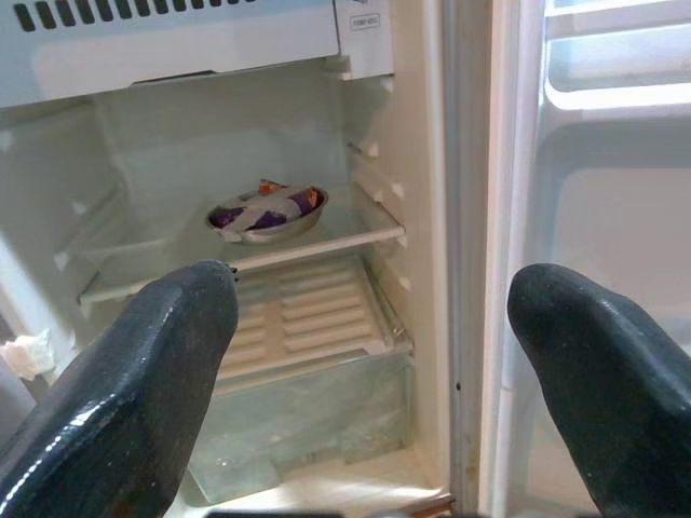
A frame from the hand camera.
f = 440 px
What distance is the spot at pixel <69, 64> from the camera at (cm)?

38.6 cm

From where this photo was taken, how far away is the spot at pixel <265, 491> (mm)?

675 mm

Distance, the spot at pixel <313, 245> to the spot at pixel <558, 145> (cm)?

30.0 cm

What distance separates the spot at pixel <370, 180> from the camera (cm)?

61.6 cm

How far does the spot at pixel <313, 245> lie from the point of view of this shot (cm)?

51.3 cm

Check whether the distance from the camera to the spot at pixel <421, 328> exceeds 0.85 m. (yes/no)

No

